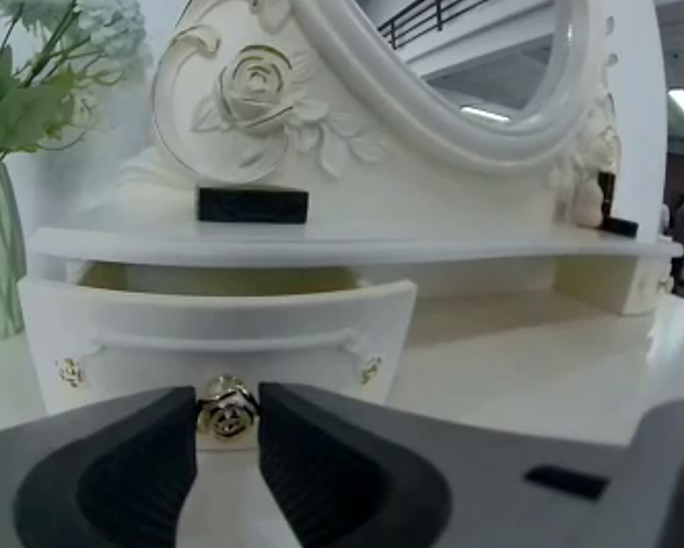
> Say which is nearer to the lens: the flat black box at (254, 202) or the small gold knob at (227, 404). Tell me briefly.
Should be the small gold knob.
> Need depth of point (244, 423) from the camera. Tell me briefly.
It's 0.103 m away.
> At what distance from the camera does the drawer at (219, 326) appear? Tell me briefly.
The depth is 0.105 m.
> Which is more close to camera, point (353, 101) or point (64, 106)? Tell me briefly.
That's point (64, 106).
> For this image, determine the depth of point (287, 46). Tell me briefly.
Roughly 0.218 m.
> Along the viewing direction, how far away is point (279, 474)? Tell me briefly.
0.096 m from the camera.
